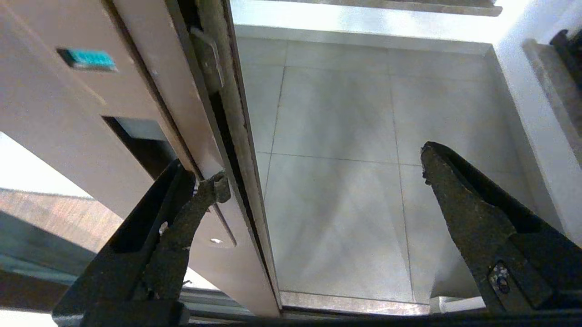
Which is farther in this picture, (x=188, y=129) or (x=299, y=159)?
(x=299, y=159)

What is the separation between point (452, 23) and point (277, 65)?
1.046 m

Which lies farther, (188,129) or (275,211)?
(275,211)

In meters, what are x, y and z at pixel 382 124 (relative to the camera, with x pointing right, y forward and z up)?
(0.447, 1.445, 0.197)

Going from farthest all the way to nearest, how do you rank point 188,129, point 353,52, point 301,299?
point 353,52
point 301,299
point 188,129

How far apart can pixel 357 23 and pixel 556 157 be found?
1.198m

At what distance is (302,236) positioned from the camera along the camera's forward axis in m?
1.218

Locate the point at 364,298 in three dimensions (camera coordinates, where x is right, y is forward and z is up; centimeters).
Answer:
(27.5, 110.1, -50.9)

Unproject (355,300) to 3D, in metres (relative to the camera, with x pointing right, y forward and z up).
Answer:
(0.240, 1.089, -0.512)

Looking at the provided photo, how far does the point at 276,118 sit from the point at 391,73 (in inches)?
26.66

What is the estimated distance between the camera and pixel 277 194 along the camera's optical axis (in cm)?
130.2

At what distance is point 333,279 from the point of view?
1.135 m

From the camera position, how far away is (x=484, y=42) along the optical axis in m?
1.665

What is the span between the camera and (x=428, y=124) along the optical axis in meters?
1.440

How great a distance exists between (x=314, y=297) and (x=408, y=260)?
40.3cm

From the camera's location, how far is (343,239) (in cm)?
120.6

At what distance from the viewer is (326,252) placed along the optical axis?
118.5 cm

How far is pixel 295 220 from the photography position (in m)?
1.248

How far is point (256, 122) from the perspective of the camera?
4.807ft

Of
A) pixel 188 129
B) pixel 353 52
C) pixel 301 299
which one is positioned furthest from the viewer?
pixel 353 52

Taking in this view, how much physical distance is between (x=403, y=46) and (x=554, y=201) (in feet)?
3.509

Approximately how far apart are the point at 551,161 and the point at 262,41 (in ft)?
5.086
